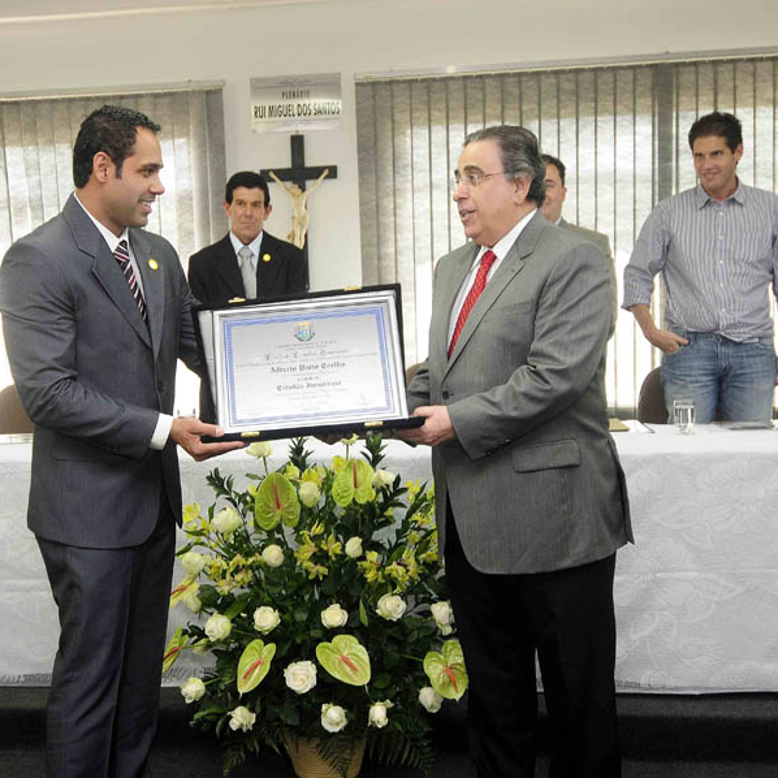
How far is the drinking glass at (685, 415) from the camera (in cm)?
291.0
